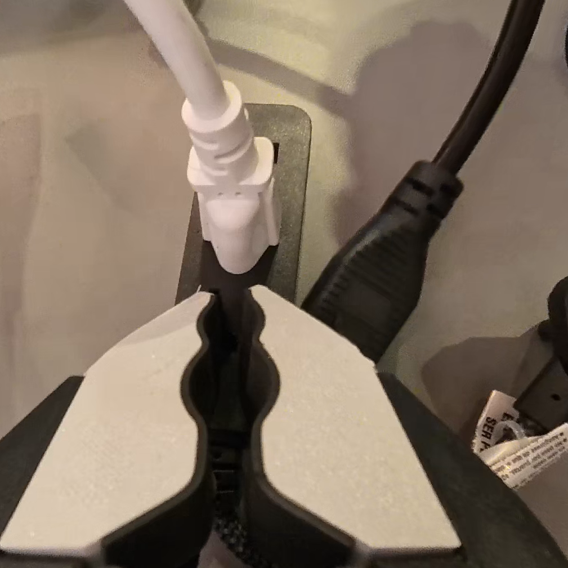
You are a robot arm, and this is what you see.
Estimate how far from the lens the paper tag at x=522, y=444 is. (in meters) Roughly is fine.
0.13 meters
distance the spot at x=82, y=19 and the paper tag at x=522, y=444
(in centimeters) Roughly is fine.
25 centimeters
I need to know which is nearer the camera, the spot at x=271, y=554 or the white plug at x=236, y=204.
the spot at x=271, y=554
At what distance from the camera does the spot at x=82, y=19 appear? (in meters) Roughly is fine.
0.22 meters
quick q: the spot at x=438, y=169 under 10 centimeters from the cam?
no
